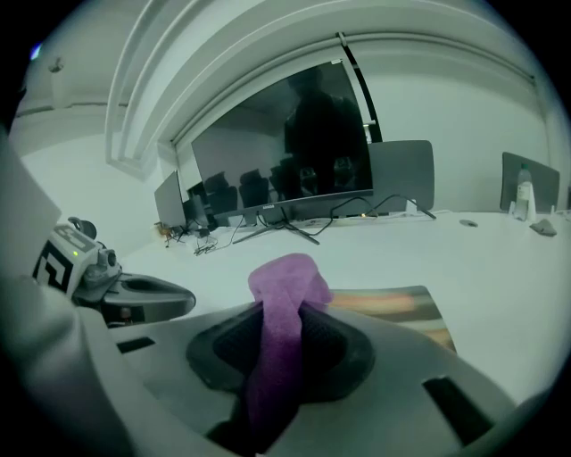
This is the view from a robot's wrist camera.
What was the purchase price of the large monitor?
The photo does not show what the monitor cost, so its price cannot be determined.
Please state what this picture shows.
The picture shows a gripper holding a purple cloth over a white table, with a large dark monitor standing behind it.
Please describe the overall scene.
A wide-angle view looks across a white table in a pale room, with a soft purple cloth held by a gripper in the foreground. A large dark screen reflecting its surroundings stands on the table with several cables nearby, and chair backs are visible beyond it. A bottle stands toward the right, while a grey and black device sits on the left.
What's the distance to the cloth @ (284, 303) from the camera position, in centimeters?
8.1cm
What's the z-distance of point (397, 247) from the camera, in centimeters?
24.5cm
